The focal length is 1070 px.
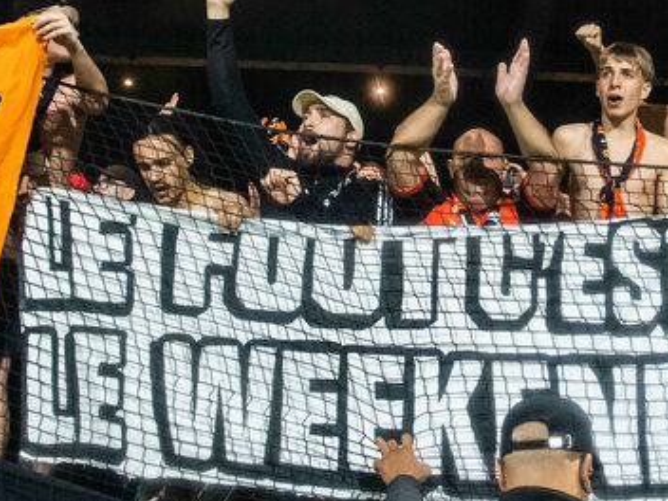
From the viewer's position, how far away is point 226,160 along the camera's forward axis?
4311 mm

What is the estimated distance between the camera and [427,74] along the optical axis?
978 centimetres

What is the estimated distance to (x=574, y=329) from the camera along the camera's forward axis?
12.3ft

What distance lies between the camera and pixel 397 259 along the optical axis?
391 centimetres

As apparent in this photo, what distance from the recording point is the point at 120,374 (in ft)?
12.4

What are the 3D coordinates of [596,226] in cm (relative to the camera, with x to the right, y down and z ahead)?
(96, -9, 385)

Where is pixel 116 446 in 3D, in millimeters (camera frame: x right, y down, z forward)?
(-724, 665, 3744)

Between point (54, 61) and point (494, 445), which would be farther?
point (54, 61)

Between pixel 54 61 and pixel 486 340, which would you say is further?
pixel 54 61

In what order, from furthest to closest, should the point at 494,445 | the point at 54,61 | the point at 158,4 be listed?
the point at 158,4 → the point at 54,61 → the point at 494,445

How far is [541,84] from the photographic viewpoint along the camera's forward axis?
10095mm

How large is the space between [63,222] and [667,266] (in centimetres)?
217

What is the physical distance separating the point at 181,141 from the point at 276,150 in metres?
0.37

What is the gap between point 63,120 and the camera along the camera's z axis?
432 cm

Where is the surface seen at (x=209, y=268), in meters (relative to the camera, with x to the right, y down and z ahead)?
(-0.44, 0.07, 3.93)

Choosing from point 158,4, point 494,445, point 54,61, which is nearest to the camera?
point 494,445

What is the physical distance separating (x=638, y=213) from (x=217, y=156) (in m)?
1.61

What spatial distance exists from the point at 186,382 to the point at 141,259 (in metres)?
0.49

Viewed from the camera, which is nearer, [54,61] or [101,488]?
[101,488]

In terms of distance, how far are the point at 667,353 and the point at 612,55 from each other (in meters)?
1.37

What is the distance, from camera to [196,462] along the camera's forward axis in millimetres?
3697

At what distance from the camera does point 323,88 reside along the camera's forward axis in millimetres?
10550

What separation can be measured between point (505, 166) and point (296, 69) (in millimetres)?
5509
